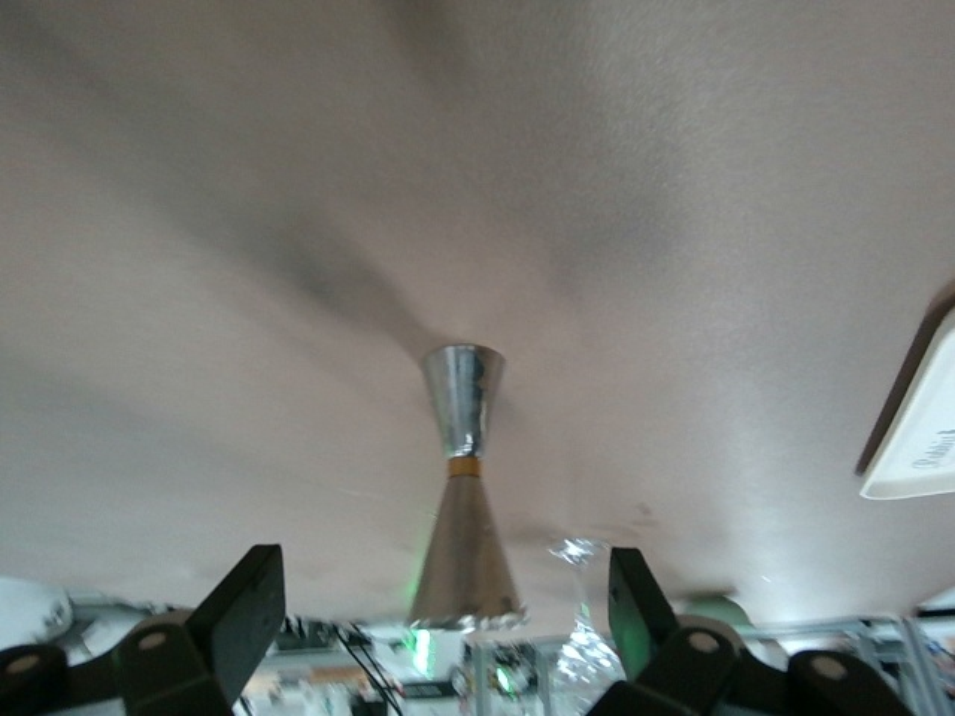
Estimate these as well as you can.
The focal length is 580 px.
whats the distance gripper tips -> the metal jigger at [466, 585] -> Around 0.060 m to the metal jigger at [466, 585].
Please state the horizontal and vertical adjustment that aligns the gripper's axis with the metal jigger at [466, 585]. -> Go 0.004 m to the right and 0.027 m down.
